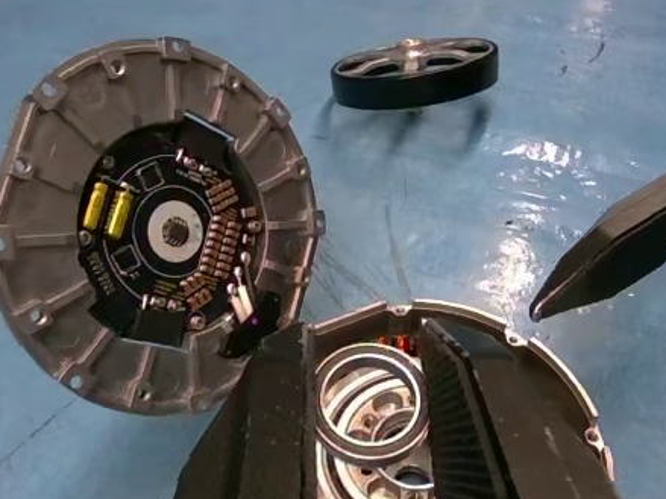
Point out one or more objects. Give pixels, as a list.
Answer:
- small silver ring [373,449]

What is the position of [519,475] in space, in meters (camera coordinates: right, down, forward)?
(0.020, 0.025, 0.064)

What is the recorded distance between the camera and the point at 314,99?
32.9cm

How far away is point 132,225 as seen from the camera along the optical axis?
147 millimetres

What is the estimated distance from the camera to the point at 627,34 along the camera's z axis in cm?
36.9

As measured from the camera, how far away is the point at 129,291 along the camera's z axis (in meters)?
0.145

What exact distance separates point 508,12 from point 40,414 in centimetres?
35.5

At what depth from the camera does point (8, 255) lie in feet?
0.398

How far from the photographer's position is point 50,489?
177 millimetres

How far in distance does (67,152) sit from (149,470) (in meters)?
0.104

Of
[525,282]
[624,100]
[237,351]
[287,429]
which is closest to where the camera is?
[287,429]

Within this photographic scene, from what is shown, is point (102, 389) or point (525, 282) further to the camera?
point (525, 282)

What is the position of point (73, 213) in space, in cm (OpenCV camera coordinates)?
(-5.8, -0.8, 13.3)

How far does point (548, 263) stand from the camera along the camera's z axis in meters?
0.239

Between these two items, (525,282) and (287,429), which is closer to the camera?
(287,429)

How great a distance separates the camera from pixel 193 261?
6.24 inches

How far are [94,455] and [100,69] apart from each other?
0.121 m

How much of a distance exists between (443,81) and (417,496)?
0.189 m
